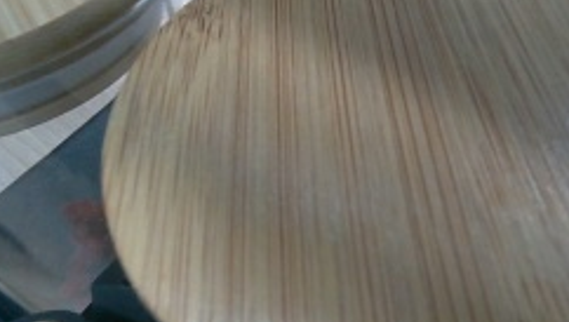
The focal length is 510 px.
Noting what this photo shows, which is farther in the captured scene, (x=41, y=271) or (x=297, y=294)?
(x=41, y=271)

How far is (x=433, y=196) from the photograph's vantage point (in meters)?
0.063

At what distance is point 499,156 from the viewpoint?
0.214 feet

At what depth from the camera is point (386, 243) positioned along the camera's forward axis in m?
0.060

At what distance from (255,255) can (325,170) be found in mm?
15

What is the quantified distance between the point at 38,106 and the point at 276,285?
1.78 inches

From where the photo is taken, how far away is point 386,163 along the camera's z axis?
0.219ft

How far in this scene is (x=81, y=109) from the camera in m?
0.081

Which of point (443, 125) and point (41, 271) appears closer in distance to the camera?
point (443, 125)

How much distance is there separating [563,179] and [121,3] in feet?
0.210

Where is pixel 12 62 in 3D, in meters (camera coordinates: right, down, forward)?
(-0.034, -0.012, 0.070)

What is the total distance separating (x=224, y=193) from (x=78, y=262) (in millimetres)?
60

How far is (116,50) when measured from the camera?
0.262 ft

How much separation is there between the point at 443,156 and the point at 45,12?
0.179ft

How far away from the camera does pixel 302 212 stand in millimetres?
64

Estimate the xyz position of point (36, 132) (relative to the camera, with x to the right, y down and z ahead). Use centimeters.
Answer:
(-3.7, -0.4, 8.3)

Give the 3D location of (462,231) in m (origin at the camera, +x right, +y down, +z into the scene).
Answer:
(0.021, 0.009, 0.059)

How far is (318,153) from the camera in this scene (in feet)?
0.227

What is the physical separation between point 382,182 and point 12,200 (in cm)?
6.4

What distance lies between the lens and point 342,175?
0.218 feet
